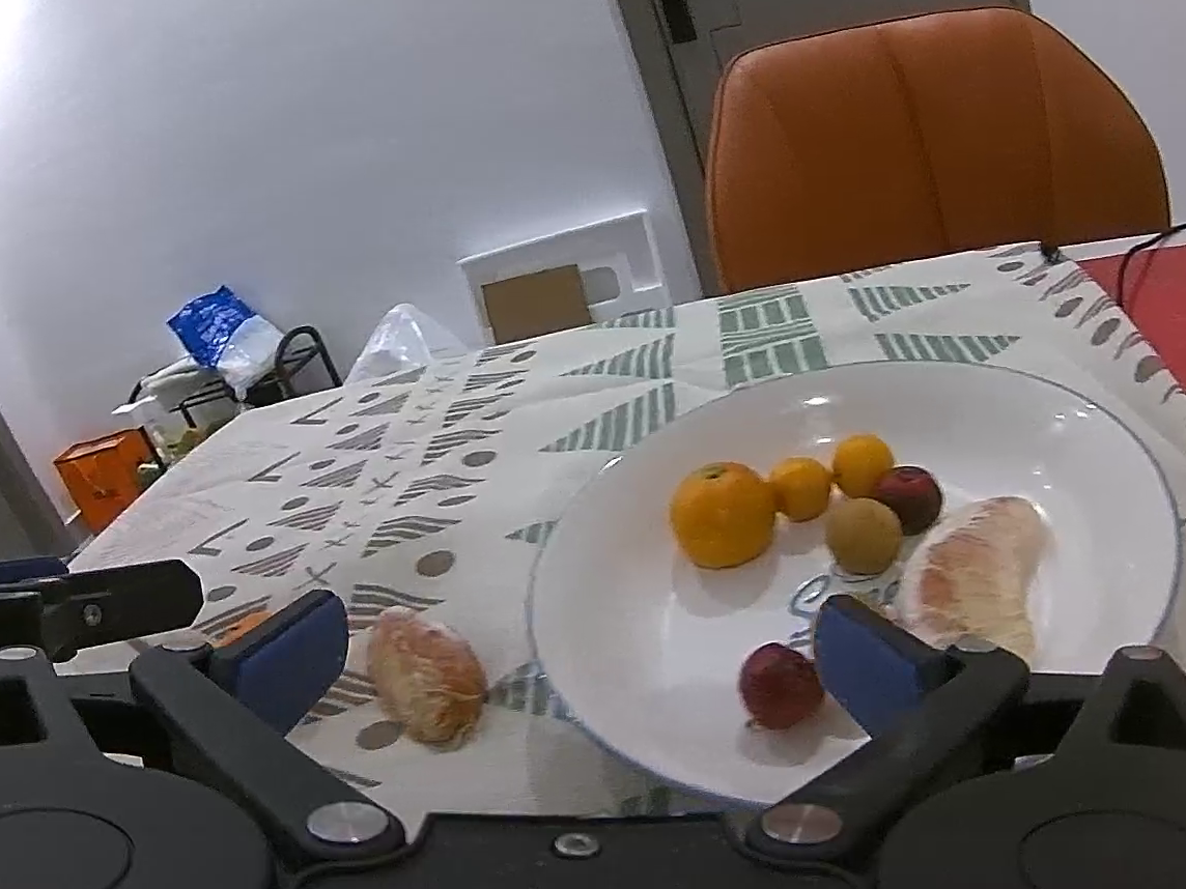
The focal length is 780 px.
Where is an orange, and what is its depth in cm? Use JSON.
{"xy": [724, 505], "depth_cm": 26.4}
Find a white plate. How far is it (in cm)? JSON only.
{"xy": [644, 639], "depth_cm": 24.8}
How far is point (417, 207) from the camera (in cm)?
178.7
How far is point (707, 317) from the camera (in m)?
0.500
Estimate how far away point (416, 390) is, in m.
0.554
